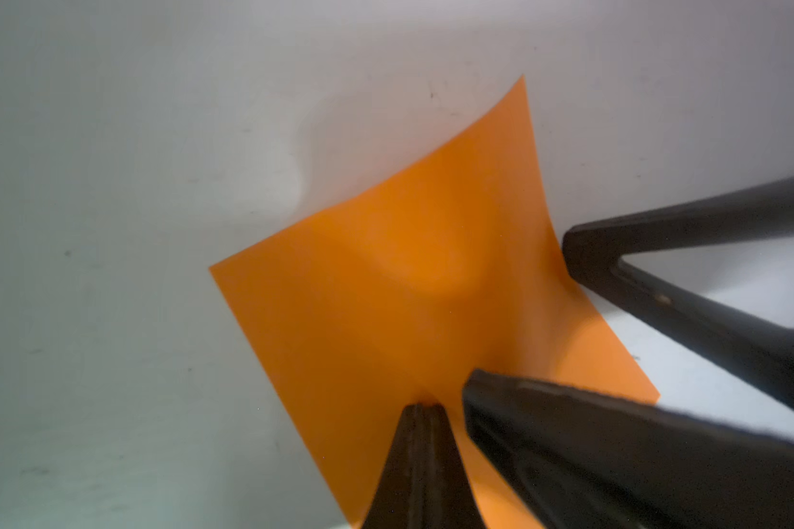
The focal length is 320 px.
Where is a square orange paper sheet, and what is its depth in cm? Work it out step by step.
Pixel: (415, 286)
Edges: (298, 430), (571, 279)
Size in pixels = √((571 − 298)² + (430 − 279)²) = 312 px
Actual size ≈ 9.2 cm
Distance = focal length × actual size ÷ size in pixels = 320 × 9.2 ÷ 312 = 9.4 cm
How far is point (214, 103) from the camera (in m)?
0.081
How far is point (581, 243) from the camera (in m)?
0.097
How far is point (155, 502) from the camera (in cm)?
8.4
